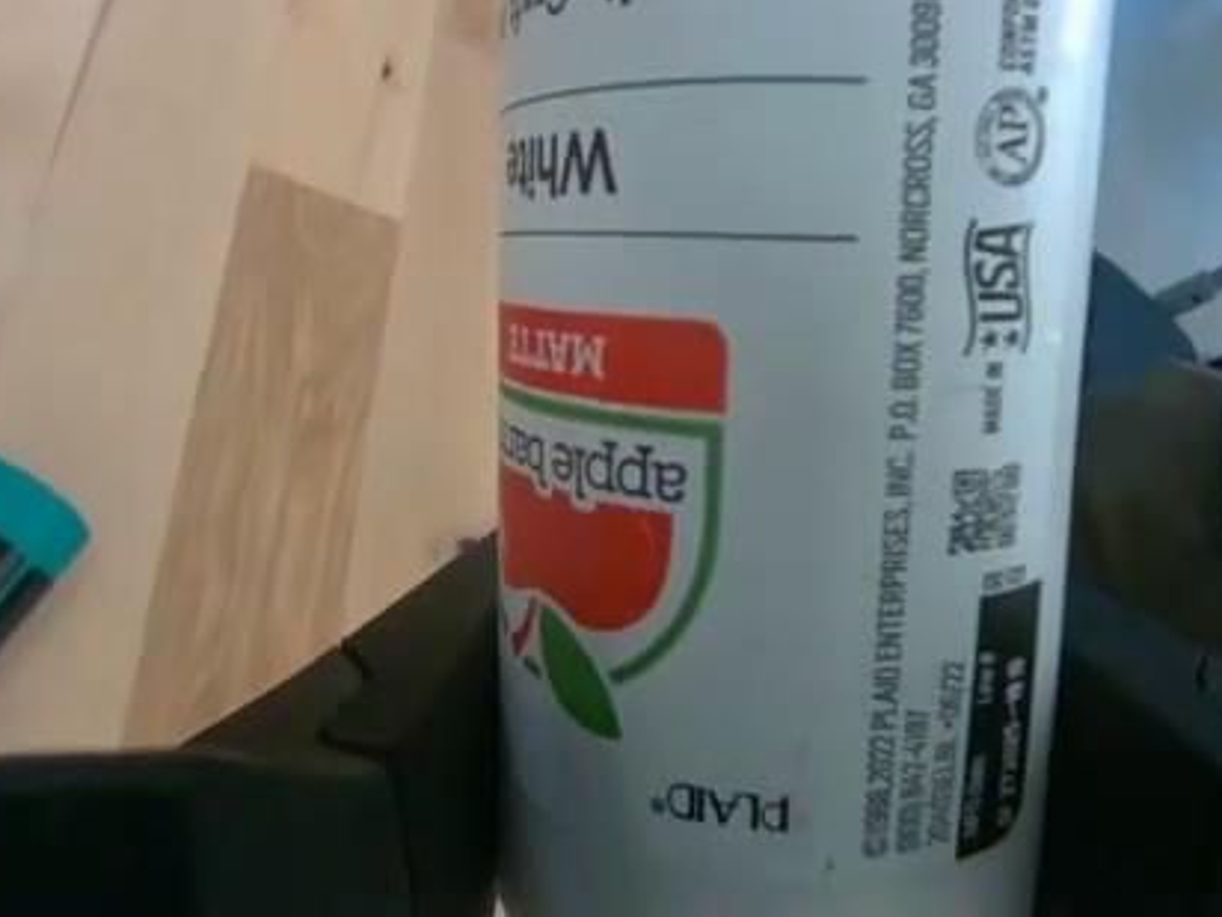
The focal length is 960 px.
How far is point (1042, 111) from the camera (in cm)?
6.1
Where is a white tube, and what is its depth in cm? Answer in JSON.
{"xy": [805, 22], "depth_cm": 5.7}
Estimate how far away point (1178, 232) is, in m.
3.07
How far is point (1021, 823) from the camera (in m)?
0.07
